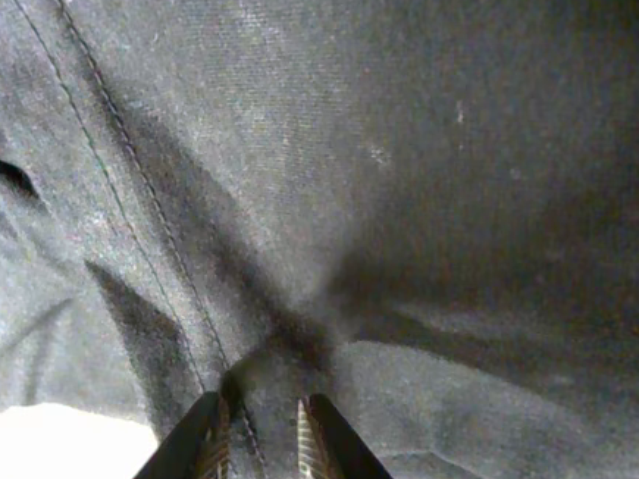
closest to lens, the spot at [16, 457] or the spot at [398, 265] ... The spot at [398, 265].
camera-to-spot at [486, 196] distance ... 0.096 m.
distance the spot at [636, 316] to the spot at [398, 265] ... 0.045 m.
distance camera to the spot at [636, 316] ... 0.096 m.
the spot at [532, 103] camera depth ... 0.086 m.
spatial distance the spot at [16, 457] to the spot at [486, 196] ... 0.351 m.
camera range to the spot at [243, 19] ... 0.098 m.
